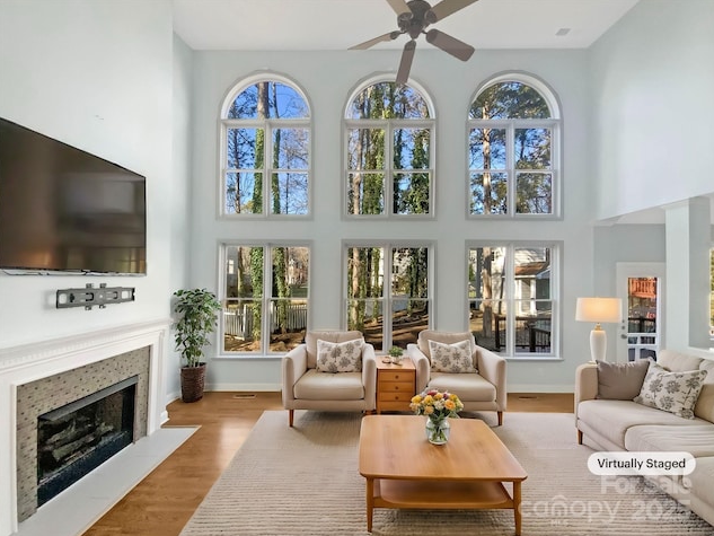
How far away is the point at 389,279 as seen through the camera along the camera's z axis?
5454mm

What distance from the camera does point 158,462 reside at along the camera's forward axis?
3.25 metres

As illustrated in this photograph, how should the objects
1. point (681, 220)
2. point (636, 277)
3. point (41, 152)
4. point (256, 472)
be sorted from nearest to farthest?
point (41, 152)
point (256, 472)
point (681, 220)
point (636, 277)

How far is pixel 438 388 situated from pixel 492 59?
4.61 metres

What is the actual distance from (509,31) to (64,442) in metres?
6.52

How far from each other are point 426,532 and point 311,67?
5.57 metres

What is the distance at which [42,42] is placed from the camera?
2.57m

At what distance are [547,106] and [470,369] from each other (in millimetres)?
3996

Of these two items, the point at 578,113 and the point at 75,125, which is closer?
the point at 75,125

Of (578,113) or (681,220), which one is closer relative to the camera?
(681,220)

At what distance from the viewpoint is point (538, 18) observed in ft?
15.6

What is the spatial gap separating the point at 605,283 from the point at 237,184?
539cm

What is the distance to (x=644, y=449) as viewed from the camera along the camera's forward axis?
273cm

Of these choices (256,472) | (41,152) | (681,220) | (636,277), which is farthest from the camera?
(636,277)

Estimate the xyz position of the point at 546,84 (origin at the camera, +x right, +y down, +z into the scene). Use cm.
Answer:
(272, -264, 544)

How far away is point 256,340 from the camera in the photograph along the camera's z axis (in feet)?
18.0

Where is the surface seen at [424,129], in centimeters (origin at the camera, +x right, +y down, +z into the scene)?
(99, -202, 552)

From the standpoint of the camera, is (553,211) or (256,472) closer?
(256,472)

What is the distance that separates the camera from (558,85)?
5.43 metres

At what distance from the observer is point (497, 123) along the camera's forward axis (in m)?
5.49

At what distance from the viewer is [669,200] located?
12.8 feet

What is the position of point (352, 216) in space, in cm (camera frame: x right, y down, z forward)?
(-6, -74, 536)

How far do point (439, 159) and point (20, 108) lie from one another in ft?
14.8
